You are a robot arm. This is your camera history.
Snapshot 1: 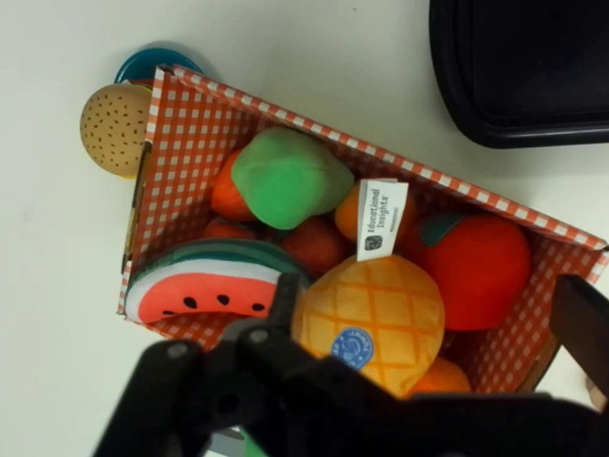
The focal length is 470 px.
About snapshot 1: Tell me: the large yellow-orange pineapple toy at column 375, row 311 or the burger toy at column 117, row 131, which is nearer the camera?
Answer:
the large yellow-orange pineapple toy
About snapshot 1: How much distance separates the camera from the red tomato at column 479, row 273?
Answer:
26.4 centimeters from the camera.
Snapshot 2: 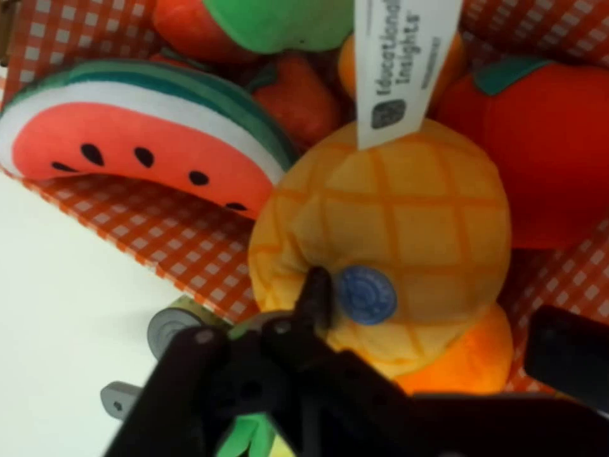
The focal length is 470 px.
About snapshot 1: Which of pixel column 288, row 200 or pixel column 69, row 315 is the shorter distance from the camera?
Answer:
That would be pixel column 288, row 200.
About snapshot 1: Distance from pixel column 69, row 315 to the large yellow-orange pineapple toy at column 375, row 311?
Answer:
Somewhere around 38.9 centimeters.
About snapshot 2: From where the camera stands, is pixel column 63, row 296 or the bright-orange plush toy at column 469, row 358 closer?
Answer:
The nearer one is the bright-orange plush toy at column 469, row 358.
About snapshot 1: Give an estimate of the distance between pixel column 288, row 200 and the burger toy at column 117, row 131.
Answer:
About 13.6 centimeters apart.
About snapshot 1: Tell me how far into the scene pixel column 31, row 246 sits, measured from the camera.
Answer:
48.2 centimeters, roughly.
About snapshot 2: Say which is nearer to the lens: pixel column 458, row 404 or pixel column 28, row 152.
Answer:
Pixel column 458, row 404 is nearer.
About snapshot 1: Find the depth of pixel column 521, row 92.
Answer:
Depth: 30.0 centimeters.
